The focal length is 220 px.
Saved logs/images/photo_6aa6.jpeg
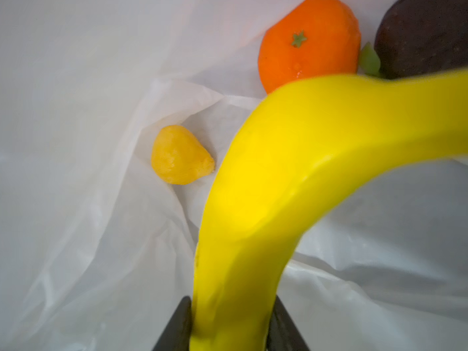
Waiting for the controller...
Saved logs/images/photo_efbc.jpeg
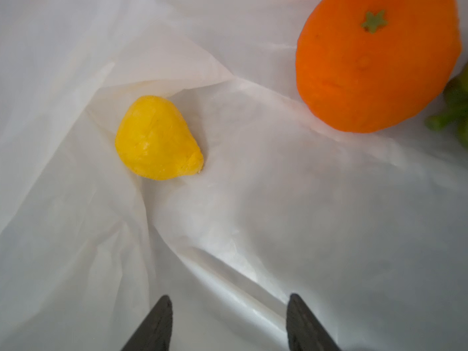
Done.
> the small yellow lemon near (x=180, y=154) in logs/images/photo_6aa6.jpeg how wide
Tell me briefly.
I'd say 4.8 cm.
